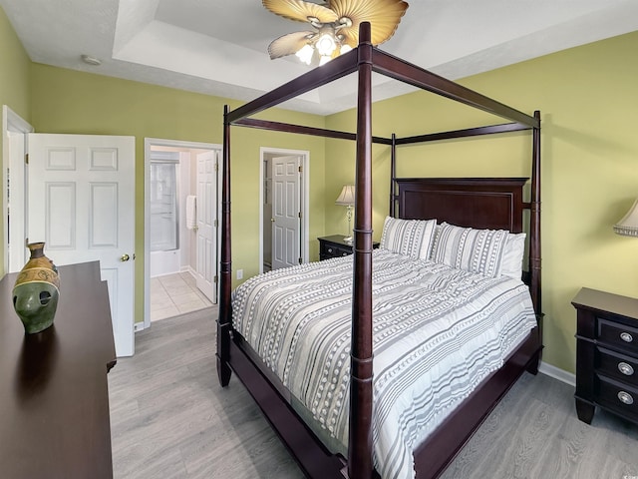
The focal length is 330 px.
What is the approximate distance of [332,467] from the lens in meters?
1.37

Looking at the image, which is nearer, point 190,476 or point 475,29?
point 190,476

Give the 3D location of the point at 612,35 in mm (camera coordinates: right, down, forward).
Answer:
(2039, -1416, 2260)

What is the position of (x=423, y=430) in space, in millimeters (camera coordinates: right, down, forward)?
(439, 804, 1370)

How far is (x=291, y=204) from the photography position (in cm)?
504

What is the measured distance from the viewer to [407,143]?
355 centimetres

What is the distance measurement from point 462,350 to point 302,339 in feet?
2.62

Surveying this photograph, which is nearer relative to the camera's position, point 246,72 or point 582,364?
point 582,364

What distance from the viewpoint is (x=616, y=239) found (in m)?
2.32

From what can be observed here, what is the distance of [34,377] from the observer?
37.5 inches

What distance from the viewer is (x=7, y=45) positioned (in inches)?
80.6

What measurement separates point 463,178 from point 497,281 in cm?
119

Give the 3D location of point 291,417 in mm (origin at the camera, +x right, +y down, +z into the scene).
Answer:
(-142, 920, 1682)

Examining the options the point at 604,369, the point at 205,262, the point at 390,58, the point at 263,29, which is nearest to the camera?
the point at 390,58

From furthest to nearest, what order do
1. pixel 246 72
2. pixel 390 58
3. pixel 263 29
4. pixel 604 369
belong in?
pixel 246 72
pixel 263 29
pixel 604 369
pixel 390 58

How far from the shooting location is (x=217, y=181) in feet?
12.9

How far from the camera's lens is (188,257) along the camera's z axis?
5723 millimetres

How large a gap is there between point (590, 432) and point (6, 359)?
2.99 meters

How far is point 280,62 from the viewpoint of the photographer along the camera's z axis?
3.62 metres

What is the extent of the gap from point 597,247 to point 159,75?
13.0 ft

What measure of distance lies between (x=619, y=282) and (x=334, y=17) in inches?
104

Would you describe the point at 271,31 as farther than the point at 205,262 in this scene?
No

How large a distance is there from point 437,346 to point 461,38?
2.44 meters
